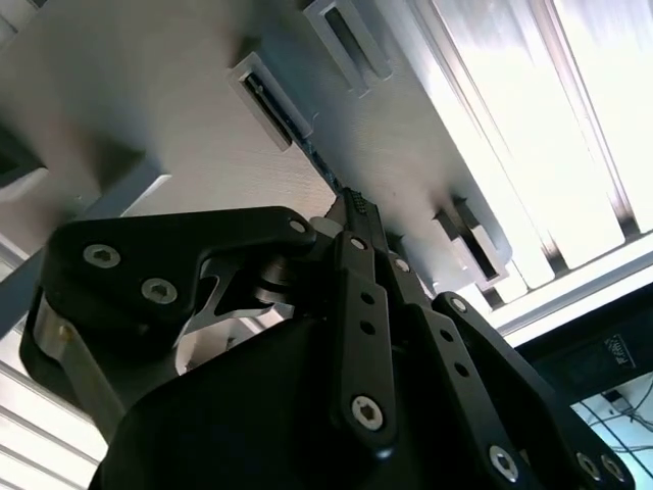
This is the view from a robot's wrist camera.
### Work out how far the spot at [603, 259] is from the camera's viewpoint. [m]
0.22

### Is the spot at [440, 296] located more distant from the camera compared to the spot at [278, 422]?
Yes.

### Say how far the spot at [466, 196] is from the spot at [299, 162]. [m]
0.08

